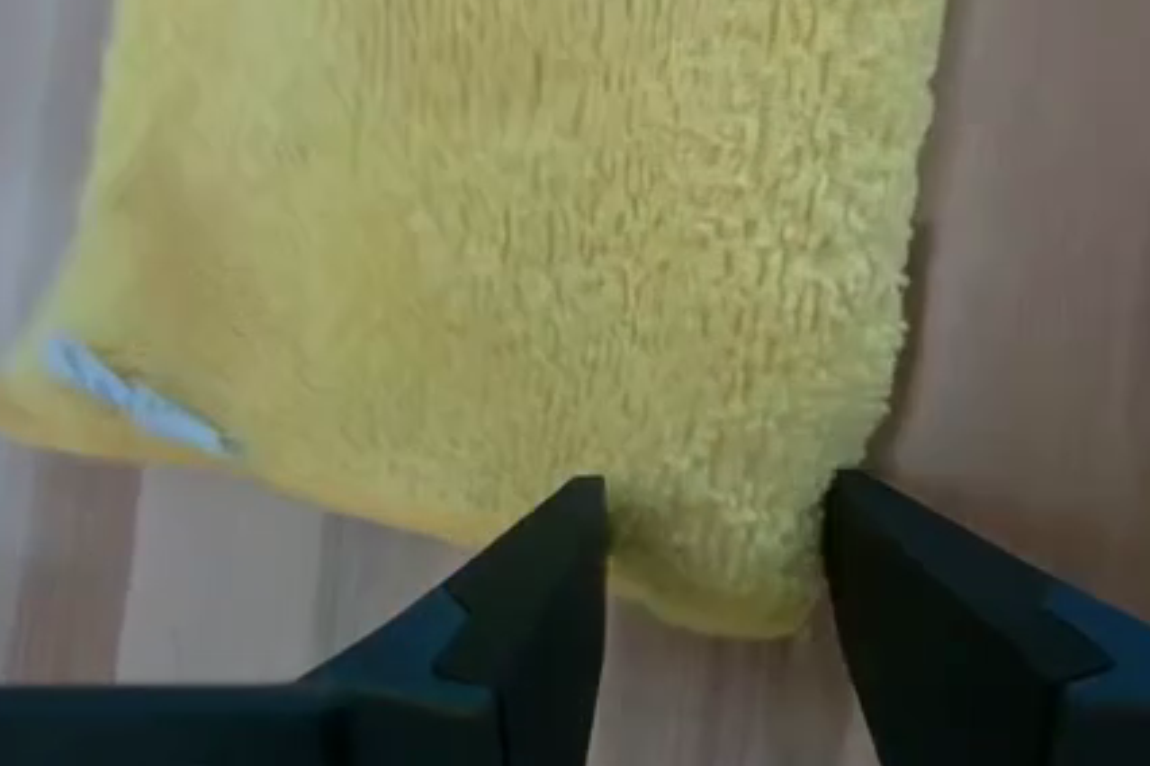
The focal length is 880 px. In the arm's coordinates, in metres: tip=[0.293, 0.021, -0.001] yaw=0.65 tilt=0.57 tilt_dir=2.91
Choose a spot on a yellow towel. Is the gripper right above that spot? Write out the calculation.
Yellow towel: at (487, 254)
Where the gripper would land: (720, 509)
Offset right in the picture ≈ -0.034 m
Offset up in the picture ≈ 0.036 m
Picture right, in the arm's axes = (cos(yaw), sin(yaw)) = (cos(0.65), sin(0.65)) = (0.796, 0.605)
Picture up, in the arm's axes = (-sin(yaw), cos(yaw)) = (-0.605, 0.796)
Move = offset right × picture right + offset up × picture up = -0.034 × (0.796, 0.605) + 0.036 × (-0.605, 0.796) = (-0.049, 0.008) m
New position = tip + move = (0.293, 0.021) + (-0.049, 0.008) = (0.244, 0.029) m
Distance to move = √((-0.049)² + 0.008²) = 0.050 m
Lined up (within 0.02 m)? 0.050 ≥ 0.02, so no
